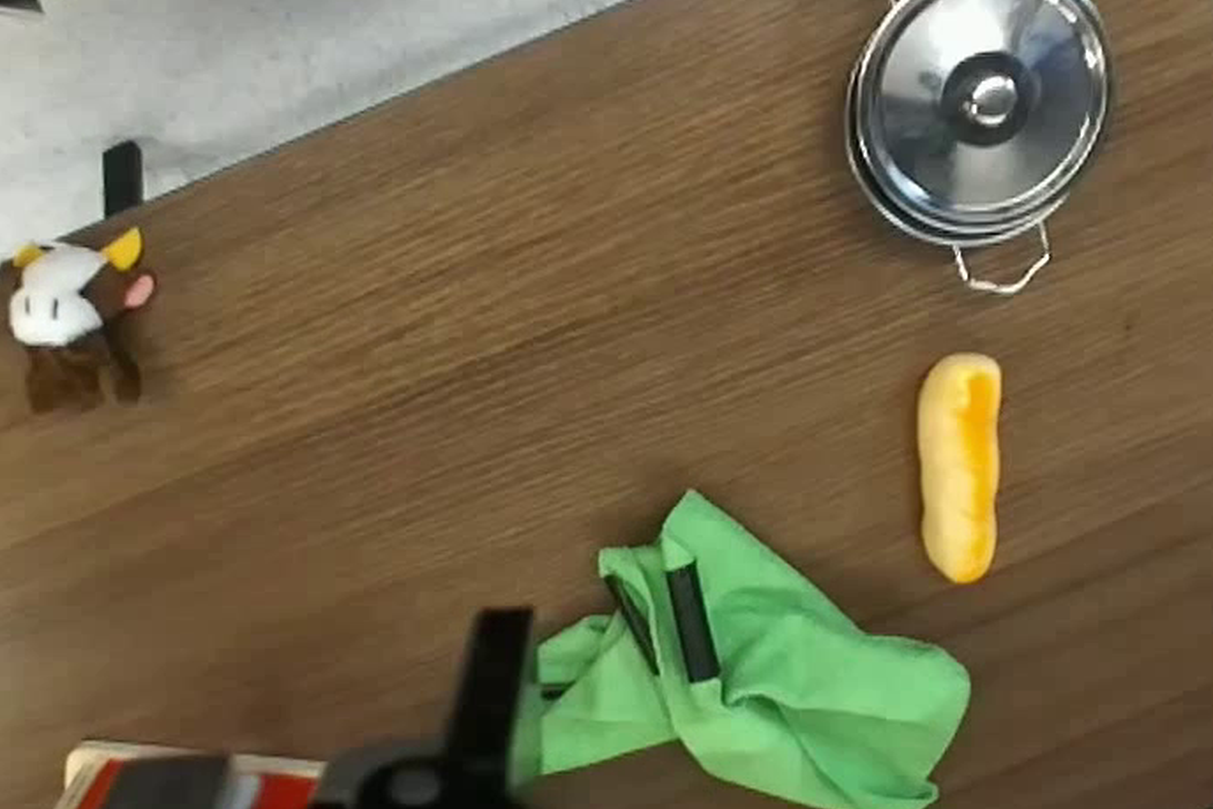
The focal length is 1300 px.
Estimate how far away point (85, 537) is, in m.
0.542
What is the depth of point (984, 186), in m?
0.477
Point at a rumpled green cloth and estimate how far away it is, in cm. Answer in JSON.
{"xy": [814, 719], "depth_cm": 54.9}
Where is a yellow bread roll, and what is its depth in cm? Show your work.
Pixel: (959, 470)
Endpoints: (959, 354), (959, 583)
Apparent size = 583 - 354 = 229 px
Actual size ~ 9.8 cm
Depth = focal length * actual size / apparent size = 1300 * 9.8 / 229 = 55.6 cm
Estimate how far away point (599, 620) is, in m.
0.557
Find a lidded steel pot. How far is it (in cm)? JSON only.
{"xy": [984, 94], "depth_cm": 46.5}
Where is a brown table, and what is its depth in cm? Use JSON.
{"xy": [302, 470], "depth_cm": 53.6}
